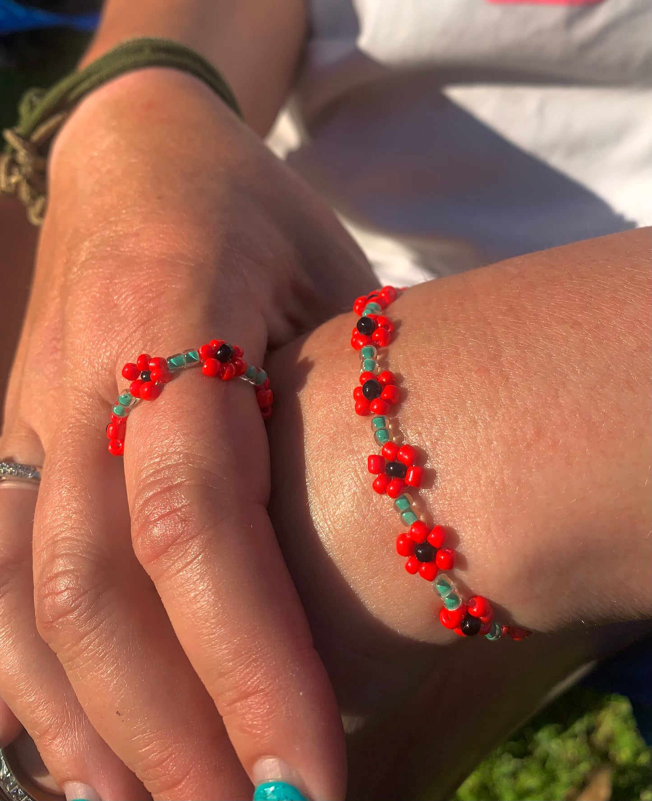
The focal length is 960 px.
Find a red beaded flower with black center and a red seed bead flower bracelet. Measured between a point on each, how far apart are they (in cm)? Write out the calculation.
Red beaded flower with black center: pixel (394, 469), depth ≈ 14.0 cm
Red seed bead flower bracelet: pixel (411, 477), depth ≈ 13.9 cm
Offset in the image plane ≈ 0.3 cm
Depth offset = 14.0 − 13.9 = 0.1 cm
Total distance = √(offset in the image plane² + depth offset²) = √(0.3² + 0.1²) = 0.3 cm
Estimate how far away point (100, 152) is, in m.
0.186
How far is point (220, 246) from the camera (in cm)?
16.5
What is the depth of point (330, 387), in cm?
15.3
